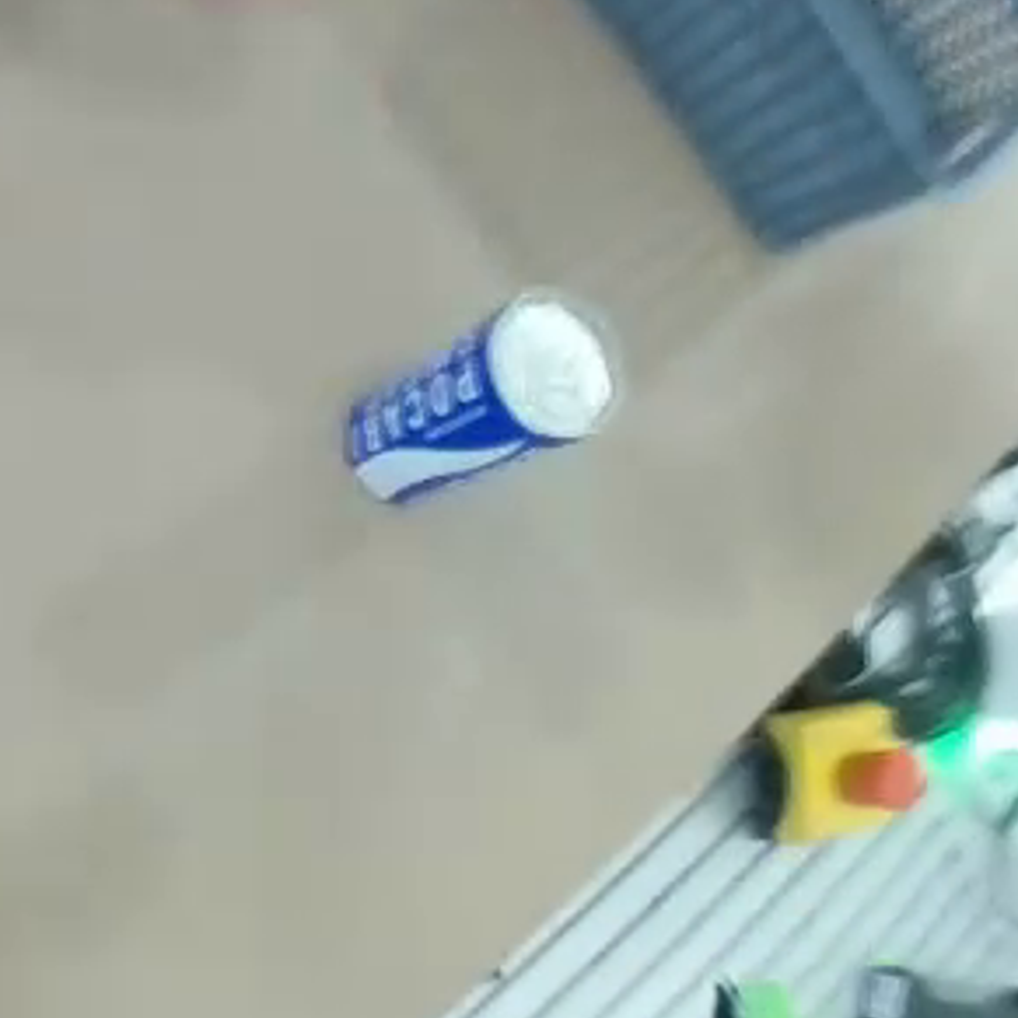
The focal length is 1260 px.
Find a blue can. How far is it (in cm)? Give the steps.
Position in the image: (484, 393)
Endpoints: (442, 351), (513, 460)
Size in the image = sqrt((513 - 442)^2 + (460 - 351)^2) = 130 px
Physical size ≈ 4.7 cm
Depth = focal length * physical size / size in the image = 1260 * 4.7 / 130 = 45.6 cm
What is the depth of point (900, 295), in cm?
65.6
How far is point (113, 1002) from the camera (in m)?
0.481
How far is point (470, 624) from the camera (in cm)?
54.6
